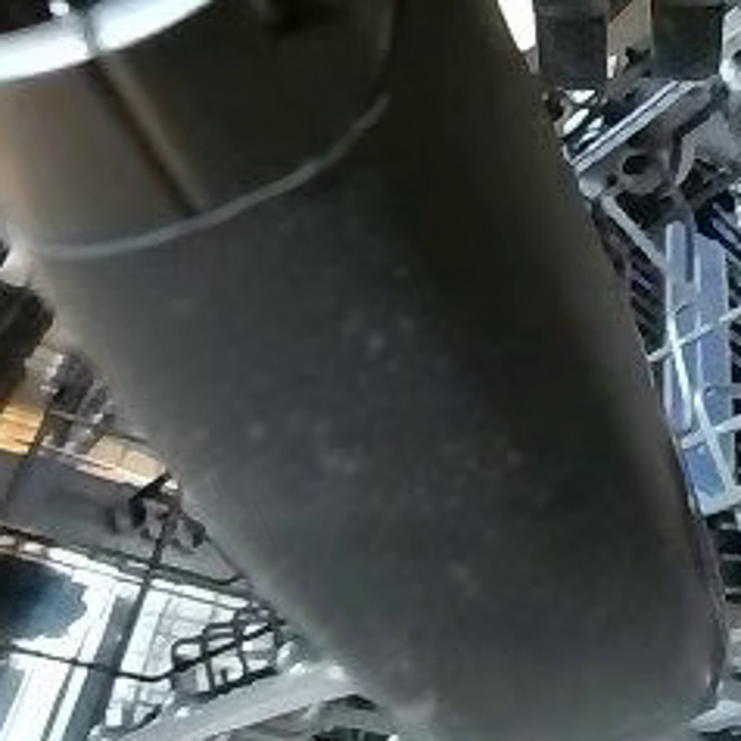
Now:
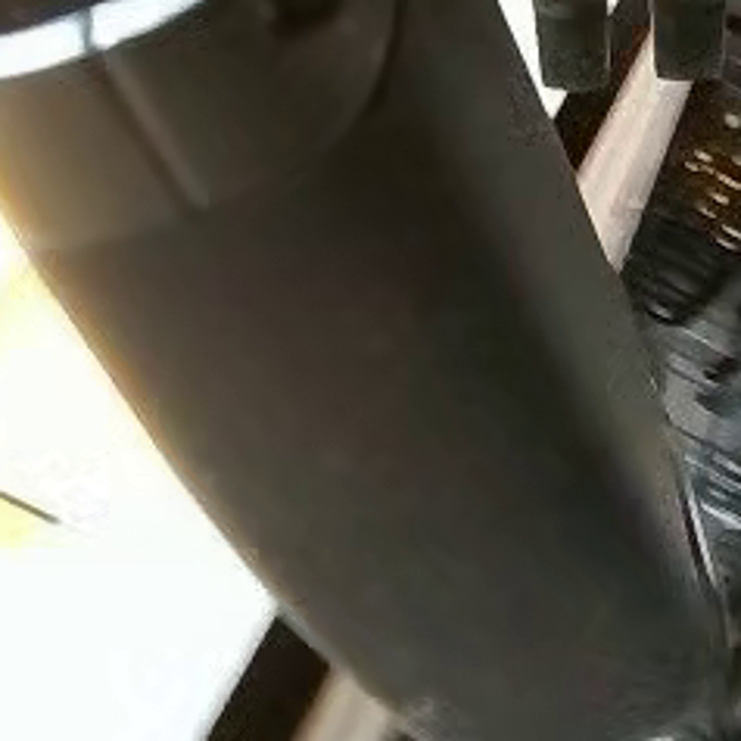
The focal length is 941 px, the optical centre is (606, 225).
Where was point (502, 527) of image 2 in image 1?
on the gripper
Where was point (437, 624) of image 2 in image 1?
on the gripper
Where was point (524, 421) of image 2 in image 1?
on the gripper
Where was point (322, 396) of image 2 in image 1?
on the gripper
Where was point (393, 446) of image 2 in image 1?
on the gripper
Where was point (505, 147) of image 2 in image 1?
on the gripper
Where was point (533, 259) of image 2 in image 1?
on the gripper
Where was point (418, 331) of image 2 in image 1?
on the gripper
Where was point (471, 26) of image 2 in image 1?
on the gripper
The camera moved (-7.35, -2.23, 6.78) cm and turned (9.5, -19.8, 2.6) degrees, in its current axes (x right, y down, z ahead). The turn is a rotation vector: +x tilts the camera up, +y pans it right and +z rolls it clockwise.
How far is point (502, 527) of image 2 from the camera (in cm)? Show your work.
Match in image 1: it moves with the camera, so can't triangulate
Depth ≈ 7.1 cm
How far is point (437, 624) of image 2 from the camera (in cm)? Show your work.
Match in image 1: it moves with the camera, so can't triangulate
Depth ≈ 7.7 cm
